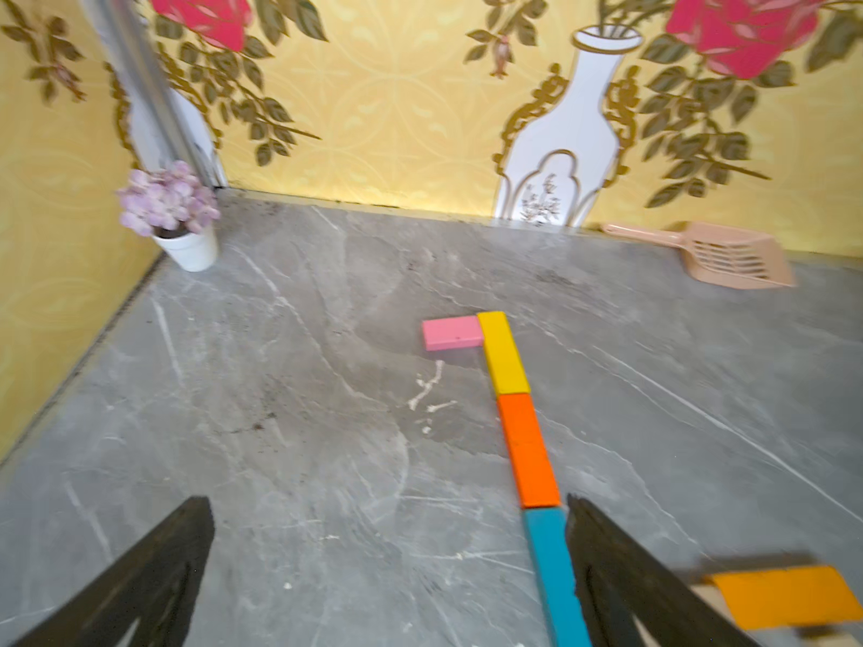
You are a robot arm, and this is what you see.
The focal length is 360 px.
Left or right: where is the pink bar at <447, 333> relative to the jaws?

Right

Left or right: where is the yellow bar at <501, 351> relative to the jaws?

Right

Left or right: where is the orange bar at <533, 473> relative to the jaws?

Right

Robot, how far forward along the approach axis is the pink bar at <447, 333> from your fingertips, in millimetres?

About 270mm

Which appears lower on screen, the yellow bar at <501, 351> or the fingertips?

The fingertips

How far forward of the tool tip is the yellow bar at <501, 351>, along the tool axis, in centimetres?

About 24.9cm

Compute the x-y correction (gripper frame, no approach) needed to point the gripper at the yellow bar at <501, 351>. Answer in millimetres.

Right: 123mm; down: 110mm

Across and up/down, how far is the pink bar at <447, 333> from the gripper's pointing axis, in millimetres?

Right: 71mm; down: 101mm

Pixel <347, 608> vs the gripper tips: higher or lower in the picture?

Lower

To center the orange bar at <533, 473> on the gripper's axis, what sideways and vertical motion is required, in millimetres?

Right: 127mm; down: 157mm

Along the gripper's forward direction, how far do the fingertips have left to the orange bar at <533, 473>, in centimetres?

About 14.9cm

